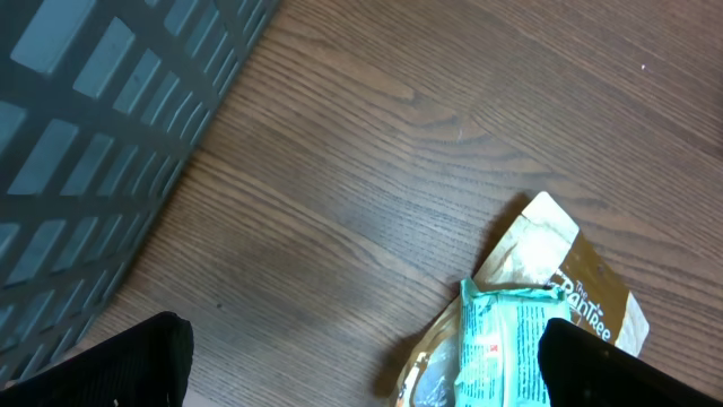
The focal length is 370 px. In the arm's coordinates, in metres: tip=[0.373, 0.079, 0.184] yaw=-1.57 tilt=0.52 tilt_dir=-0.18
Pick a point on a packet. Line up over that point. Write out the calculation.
Packet: pixel (543, 254)
Going straight down, the gripper lands at: (336, 260)
Gap right in the picture ≈ 0.150 m
Gap up in the picture ≈ 0.008 m
Picture right, in the arm's axes = (cos(yaw), sin(yaw)) = (cos(-1.57), sin(-1.57)) = (0.001, -1.000)
Picture up, in the arm's axes = (-sin(yaw), cos(yaw)) = (1.000, 0.001)
Move = gap right · picture right + gap up · picture up = 0.150 · (0.001, -1.000) + 0.008 · (1.000, 0.001) = (0.008, -0.150) m
Goal = tip + move = (0.373, 0.079) + (0.008, -0.150) = (0.381, -0.071) m
Length of the move = √(0.008² + (-0.150)²) = 0.150 m
Lined up to begin with (within 0.02 m)? 0.150 ≥ 0.02, so no
